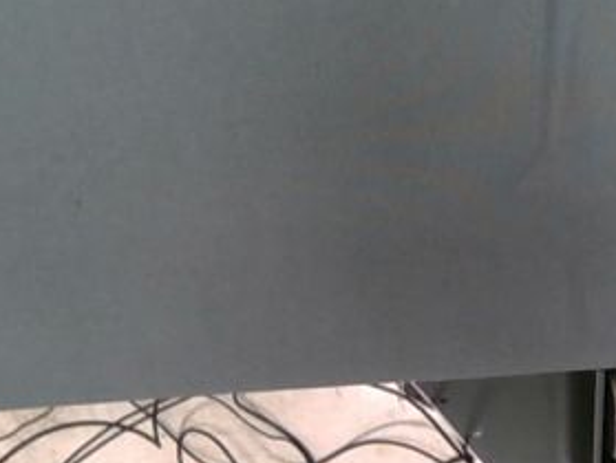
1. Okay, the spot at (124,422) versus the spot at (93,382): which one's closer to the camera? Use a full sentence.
Between the spot at (124,422) and the spot at (93,382), the one closer to the camera is the spot at (93,382).
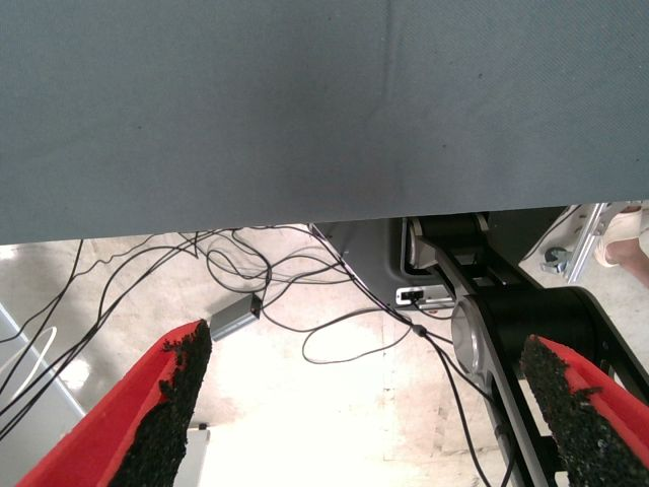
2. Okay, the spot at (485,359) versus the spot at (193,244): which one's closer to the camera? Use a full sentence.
Between the spot at (485,359) and the spot at (193,244), the one closer to the camera is the spot at (485,359).
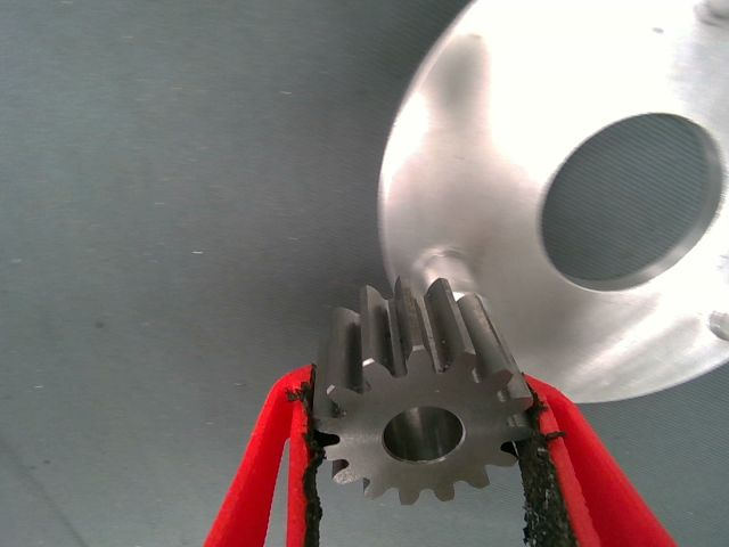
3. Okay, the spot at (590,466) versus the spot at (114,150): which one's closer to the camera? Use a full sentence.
Between the spot at (590,466) and the spot at (114,150), the one closer to the camera is the spot at (590,466).
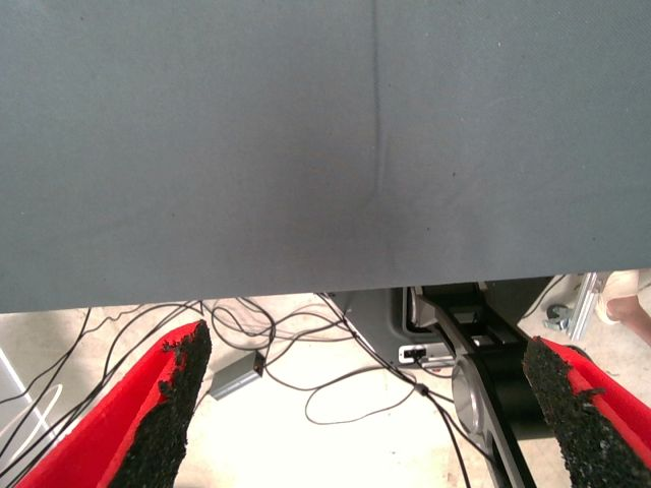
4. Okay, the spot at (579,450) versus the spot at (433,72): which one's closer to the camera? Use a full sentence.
Between the spot at (579,450) and the spot at (433,72), the one closer to the camera is the spot at (579,450).
